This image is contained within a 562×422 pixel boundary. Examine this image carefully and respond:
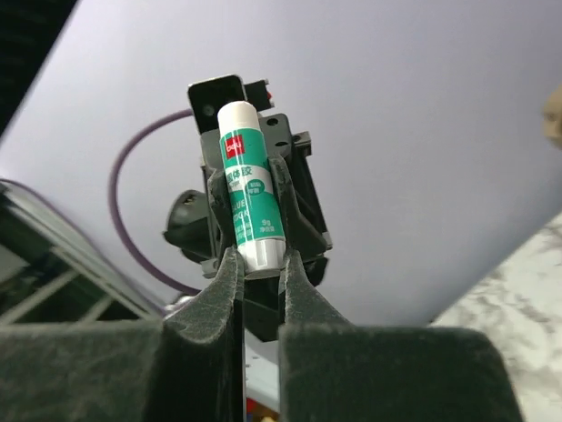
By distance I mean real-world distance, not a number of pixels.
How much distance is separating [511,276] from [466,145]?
9.81 inches

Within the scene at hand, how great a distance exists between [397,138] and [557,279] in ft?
1.125

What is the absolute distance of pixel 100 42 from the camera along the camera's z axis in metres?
0.658

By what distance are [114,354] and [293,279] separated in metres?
0.078

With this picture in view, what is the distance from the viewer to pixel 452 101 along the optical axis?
0.633 metres

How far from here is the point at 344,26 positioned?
0.617 meters

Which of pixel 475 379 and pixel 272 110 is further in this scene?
pixel 272 110

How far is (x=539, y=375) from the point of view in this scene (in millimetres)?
469

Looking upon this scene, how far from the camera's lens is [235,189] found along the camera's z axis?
14.5cm

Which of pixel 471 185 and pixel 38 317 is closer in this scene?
pixel 471 185

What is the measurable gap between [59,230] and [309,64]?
62.3 cm

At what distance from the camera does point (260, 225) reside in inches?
5.41

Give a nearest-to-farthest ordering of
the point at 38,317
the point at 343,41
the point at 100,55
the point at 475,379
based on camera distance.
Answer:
the point at 475,379, the point at 343,41, the point at 100,55, the point at 38,317

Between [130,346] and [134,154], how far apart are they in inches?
29.40

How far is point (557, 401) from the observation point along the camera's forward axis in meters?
0.432

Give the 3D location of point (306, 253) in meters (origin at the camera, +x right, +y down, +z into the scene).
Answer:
(0.014, 0.023, 0.194)

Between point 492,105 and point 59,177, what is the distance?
34.02 inches

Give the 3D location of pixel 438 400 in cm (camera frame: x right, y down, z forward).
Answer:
(1.3, 1.6, 2.9)

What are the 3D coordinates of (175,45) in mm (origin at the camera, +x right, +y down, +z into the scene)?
(-192, -304, 650)

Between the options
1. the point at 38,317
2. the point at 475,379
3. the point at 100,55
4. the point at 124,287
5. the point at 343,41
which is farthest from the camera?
the point at 38,317

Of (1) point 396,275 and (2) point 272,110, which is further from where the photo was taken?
(1) point 396,275

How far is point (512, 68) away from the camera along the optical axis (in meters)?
0.607

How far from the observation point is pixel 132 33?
648 millimetres
